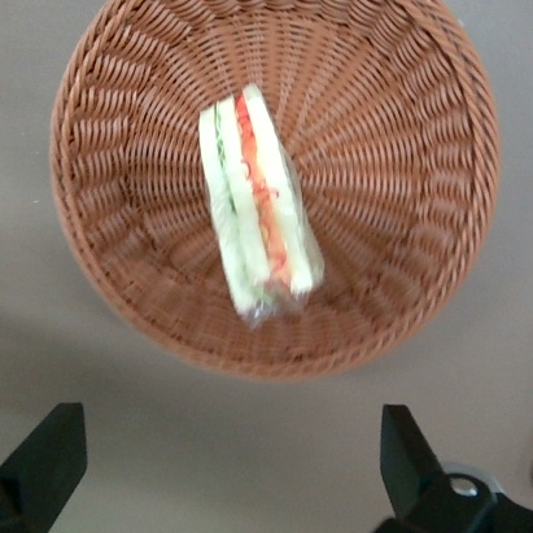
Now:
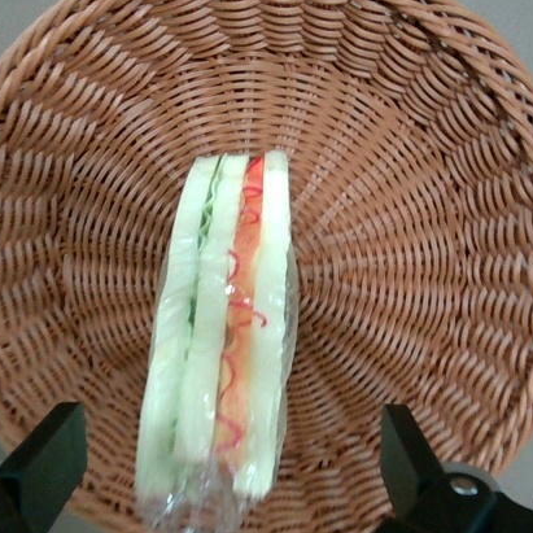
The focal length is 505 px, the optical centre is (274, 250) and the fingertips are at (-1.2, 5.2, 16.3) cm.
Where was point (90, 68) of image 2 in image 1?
[109, 82]
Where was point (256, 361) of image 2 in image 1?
[279, 216]
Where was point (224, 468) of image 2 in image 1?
[281, 280]
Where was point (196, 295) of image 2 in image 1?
[231, 195]
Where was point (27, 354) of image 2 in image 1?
[147, 285]
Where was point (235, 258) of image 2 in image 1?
[246, 164]
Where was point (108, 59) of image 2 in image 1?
[118, 71]
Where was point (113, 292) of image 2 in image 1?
[184, 226]
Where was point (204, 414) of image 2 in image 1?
[259, 255]
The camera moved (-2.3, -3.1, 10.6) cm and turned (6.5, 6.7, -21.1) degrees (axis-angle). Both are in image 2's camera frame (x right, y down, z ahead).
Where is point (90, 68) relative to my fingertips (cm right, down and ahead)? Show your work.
Same point in image 1: (109, 82)
Lens distortion: small, but the point shifts too little to triangulate reliably
Depth ≈ 23.2 cm
Right of the camera = (x - centre x) × depth / focal length = (90 - 274) × 23.2 / 505 = -8.5 cm
Down from the camera = (y - centre y) × depth / focal length = (68 - 250) × 23.2 / 505 = -8.4 cm
From the fingertips = (right, down, depth) - fingertips = (-8.5, -8.4, 23.2) - (-1.2, 5.2, 16.3) = (-7.3, -13.6, 6.9) cm
Is that point where the fingertips would close? no
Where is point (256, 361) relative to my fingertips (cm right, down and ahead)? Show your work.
Same point in image 1: (279, 216)
Lens distortion: small
Without the rotation = (279, 216) rotated by (-6.5, -6.7, 21.1) degrees = (223, 265)
Parallax in y = 265 - 361 = -96 px
Pixels from centre = 265 - 250 = 15 px
Depth = (focal length × move down - pixels from centre × move ahead) / parallax = (505 × (-3.1) - 15 × 10.6) / (-96) = (-1565.5 - 159) / (-96) = -1724.5 / (-96) = 18.0 cm
Right of the camera = (x - centre x) × depth / focal length = (256 - 274) × 18.0 / 505 = -0.6 cm
Down from the camera = (y - centre y) × depth / focal length = (361 - 250) × 18.0 / 505 = 4.0 cm
From the fingertips = (right, down, depth) - fingertips = (-0.6, 4.0, 18.0) - (-1.2, 5.2, 16.3) = (0.6, -1.2, 1.7) cm
Is that point where the fingertips would close? no
